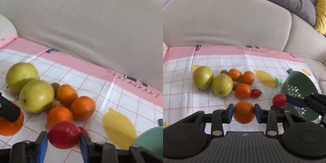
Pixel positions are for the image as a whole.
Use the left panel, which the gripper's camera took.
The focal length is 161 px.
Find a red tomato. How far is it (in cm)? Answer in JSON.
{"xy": [64, 134], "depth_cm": 14.0}
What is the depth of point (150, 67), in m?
0.454
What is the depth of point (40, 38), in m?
0.574
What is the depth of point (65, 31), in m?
0.525
